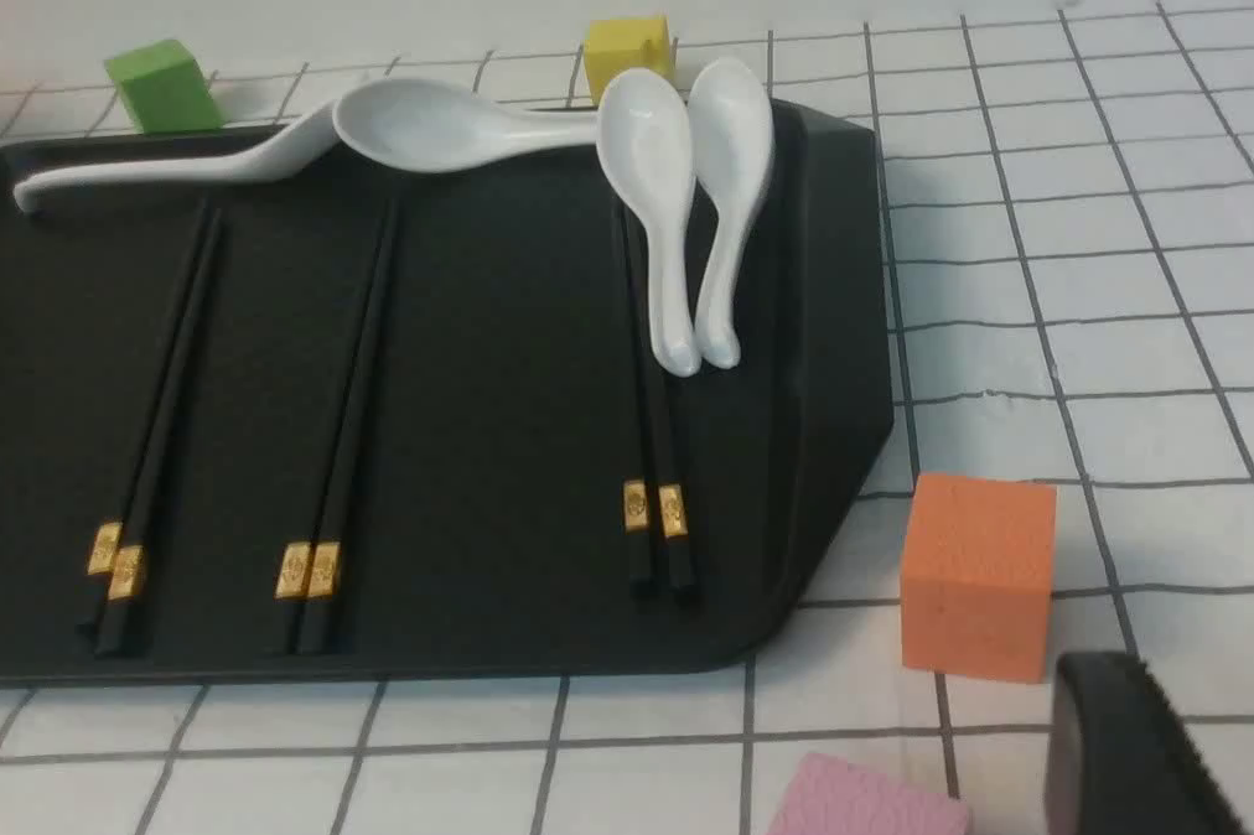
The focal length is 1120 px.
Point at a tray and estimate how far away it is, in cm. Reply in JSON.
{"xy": [502, 410], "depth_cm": 38.2}
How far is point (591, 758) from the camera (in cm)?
28.0
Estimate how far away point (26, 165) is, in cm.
52.0
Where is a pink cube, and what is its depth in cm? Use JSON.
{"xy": [854, 831], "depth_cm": 22.7}
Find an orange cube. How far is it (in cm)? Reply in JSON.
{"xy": [978, 574], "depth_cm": 26.4}
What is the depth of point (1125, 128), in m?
0.48
